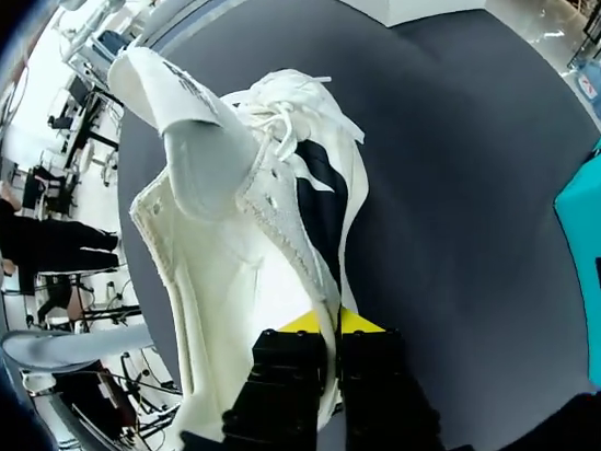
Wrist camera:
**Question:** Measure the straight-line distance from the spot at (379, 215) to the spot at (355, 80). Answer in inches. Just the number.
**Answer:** 7.9

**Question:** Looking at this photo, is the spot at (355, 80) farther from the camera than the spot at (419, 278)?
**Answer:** Yep

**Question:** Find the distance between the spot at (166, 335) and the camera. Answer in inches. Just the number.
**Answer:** 12.9

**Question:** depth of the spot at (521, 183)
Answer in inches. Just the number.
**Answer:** 7.3

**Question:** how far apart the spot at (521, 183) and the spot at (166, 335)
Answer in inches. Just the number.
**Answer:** 23.3

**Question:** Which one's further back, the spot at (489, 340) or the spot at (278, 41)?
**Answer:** spot at (278, 41)

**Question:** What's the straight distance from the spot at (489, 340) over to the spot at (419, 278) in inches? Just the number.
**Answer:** 5.1

